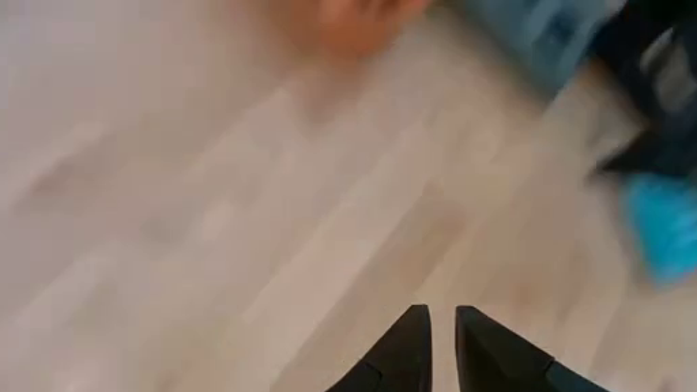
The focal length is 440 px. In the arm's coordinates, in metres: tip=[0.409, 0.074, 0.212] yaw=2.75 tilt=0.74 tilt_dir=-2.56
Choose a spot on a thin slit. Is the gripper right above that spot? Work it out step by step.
Thin slit: at (441, 323)
Where the gripper would land: (272, 346)
Gap right in the picture ≈ 0.134 m
Gap up in the picture ≈ 0.021 m
Picture right, in the arm's axes = (cos(yaw), sin(yaw)) = (cos(2.75), sin(2.75)) = (-0.924, 0.382)
Picture up, in the arm's axes = (-sin(yaw), cos(yaw)) = (-0.382, -0.924)
Move = gap right * picture right + gap up * picture up = 0.134 * (-0.924, 0.382) + 0.021 * (-0.382, -0.924) = (-0.132, 0.032) m
Goal = tip + move = (0.409, 0.074) + (-0.132, 0.032) = (0.277, 0.106) m
Distance to move = sqrt((-0.132)^2 + 0.032^2) = 0.136 m
Lined up (within 0.02 m)? 0.136 >= 0.02, so no
